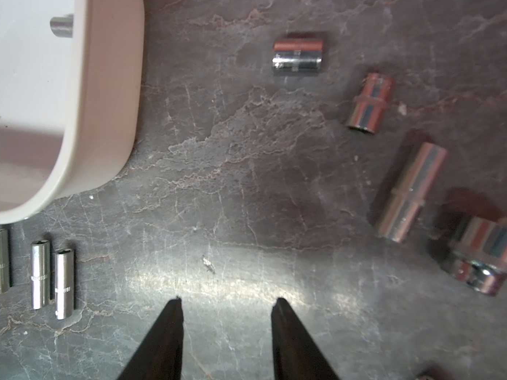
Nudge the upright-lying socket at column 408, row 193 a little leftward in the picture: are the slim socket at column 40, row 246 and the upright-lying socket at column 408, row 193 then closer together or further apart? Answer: closer together
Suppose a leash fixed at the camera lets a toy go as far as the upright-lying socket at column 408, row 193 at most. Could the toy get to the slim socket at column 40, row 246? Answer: no
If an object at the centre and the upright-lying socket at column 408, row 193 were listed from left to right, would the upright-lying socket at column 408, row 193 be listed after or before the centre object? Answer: after
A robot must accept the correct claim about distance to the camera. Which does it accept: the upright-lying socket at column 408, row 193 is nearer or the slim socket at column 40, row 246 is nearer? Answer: the upright-lying socket is nearer
